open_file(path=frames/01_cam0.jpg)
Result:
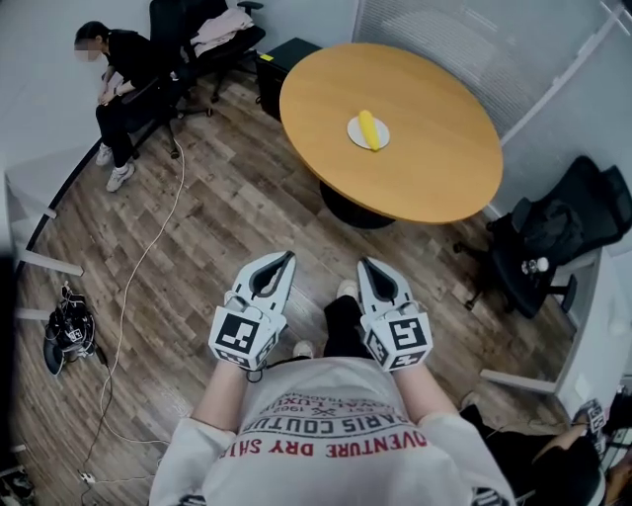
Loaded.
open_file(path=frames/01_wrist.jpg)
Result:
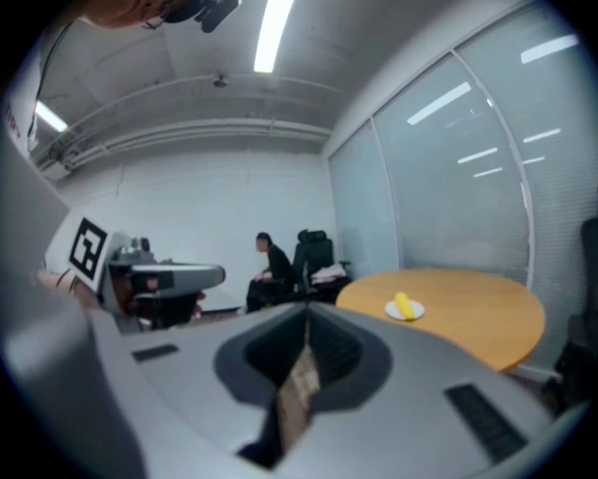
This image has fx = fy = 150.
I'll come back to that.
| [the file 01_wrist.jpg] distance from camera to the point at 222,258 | 2.0 m |
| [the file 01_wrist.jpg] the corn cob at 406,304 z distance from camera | 0.4 m |
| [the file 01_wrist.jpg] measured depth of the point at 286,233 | 2.3 m |
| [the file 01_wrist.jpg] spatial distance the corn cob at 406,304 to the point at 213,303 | 2.4 m |
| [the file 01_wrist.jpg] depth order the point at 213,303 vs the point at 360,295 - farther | the point at 213,303 |
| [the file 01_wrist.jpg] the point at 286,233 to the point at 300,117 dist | 2.2 m |
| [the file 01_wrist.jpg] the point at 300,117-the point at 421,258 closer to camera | the point at 421,258 |
